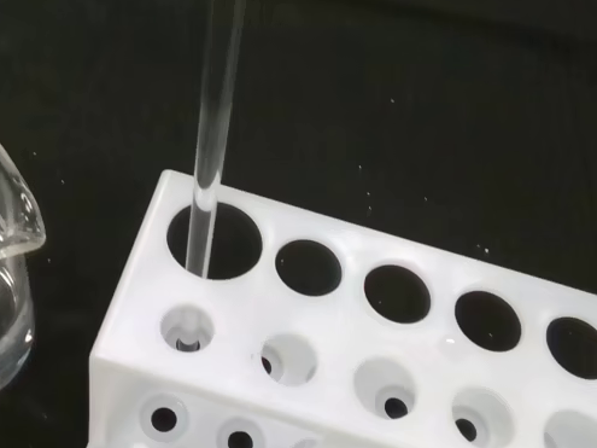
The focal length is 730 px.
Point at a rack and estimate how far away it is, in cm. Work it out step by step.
Location: (356, 359)
Endpoints: (93, 348), (549, 348)
Span in pixels = 549 - 93 = 456 px
Actual span ≈ 13.5 cm
Depth = focal length × actual span / span in pixels = 730 × 13.5 / 456 = 21.6 cm
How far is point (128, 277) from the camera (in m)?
0.217
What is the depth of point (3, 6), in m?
0.392
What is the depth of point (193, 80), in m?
0.383
